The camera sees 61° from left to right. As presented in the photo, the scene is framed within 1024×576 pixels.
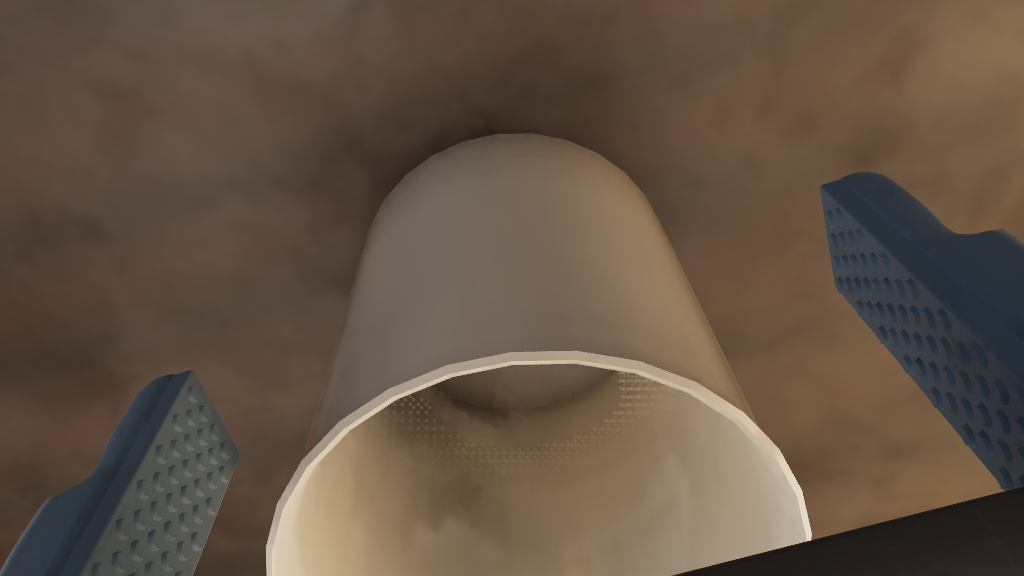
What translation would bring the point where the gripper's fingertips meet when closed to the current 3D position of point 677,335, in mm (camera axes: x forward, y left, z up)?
(16, -32, -2)

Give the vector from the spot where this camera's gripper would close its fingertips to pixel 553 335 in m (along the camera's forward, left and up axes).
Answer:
(-0.001, -0.007, -0.001)

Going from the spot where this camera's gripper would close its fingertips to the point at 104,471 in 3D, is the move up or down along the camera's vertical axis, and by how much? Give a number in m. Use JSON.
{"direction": "down", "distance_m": 0.020}

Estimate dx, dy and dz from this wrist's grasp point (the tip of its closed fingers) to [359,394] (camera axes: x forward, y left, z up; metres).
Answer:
(0.005, 0.027, -0.012)

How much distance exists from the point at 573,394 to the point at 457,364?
0.16m

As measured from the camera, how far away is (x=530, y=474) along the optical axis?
0.885 ft

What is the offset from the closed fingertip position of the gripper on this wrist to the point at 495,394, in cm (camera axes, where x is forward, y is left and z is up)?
(14.6, 0.6, -3.0)

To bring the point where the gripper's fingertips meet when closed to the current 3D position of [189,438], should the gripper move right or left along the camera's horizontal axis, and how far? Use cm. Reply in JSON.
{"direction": "left", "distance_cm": 5.3}

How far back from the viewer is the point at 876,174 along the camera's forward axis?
139mm

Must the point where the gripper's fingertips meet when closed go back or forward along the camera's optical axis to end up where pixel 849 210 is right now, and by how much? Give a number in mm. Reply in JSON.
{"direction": "back", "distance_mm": 21}

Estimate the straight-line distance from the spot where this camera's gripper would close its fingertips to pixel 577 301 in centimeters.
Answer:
1.8

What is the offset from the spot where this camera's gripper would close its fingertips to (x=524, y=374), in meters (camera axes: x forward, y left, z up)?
(0.143, -0.004, -0.022)

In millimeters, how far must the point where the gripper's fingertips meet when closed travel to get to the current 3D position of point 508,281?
21

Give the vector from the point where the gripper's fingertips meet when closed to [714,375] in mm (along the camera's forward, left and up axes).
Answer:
(11, -38, -10)

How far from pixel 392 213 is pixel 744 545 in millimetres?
125

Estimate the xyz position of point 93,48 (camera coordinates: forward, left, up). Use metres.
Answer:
(0.246, 0.118, 0.068)

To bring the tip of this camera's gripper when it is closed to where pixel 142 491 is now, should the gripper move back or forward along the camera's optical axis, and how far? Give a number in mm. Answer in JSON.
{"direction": "back", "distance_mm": 26}

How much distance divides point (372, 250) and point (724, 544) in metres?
0.12

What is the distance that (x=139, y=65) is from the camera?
0.25 m

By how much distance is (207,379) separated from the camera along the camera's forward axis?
29.6 cm
